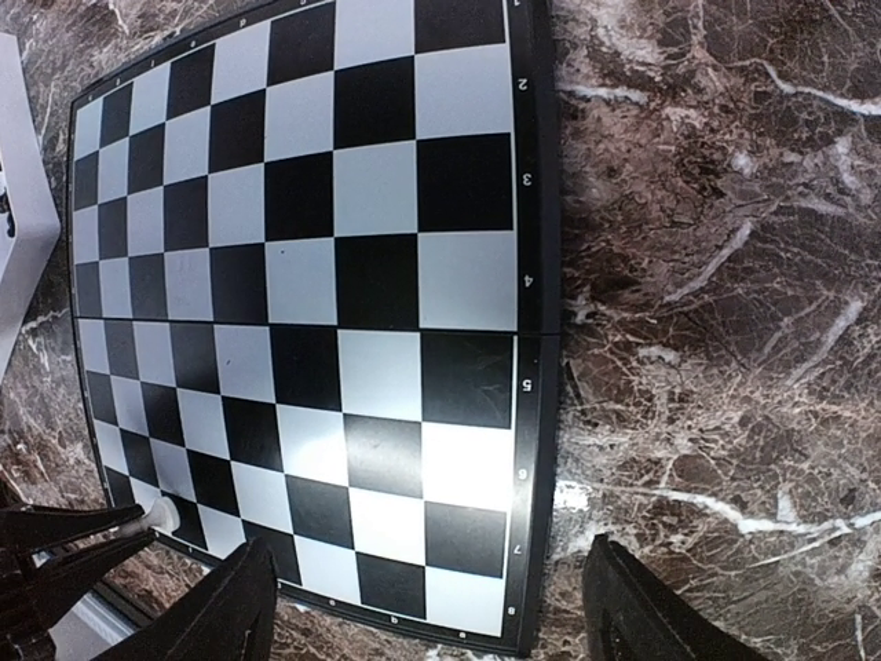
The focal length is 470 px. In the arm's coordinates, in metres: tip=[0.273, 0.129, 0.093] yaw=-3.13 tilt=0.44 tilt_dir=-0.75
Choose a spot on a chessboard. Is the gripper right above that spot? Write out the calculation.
Chessboard: at (313, 216)
Spot straight below the gripper: (494, 456)
Offset right in the picture ≈ -0.066 m
Offset up in the picture ≈ 0.083 m
Picture right, in the arm's axes = (cos(yaw), sin(yaw)) = (cos(-3.13), sin(-3.13)) = (-1.000, -0.012)
Picture up, in the arm's axes = (-sin(yaw), cos(yaw)) = (0.012, -1.000)
Move = offset right × picture right + offset up × picture up = -0.066 × (-1.000, -0.012) + 0.083 × (0.012, -1.000) = (0.067, -0.082) m
New position = tip + move = (0.273, 0.129) + (0.067, -0.082) = (0.340, 0.047) m
Length of the move = √(0.067² + (-0.082)²) = 0.106 m
Lined up (within 0.02 m)? 0.106 ≥ 0.02, so no
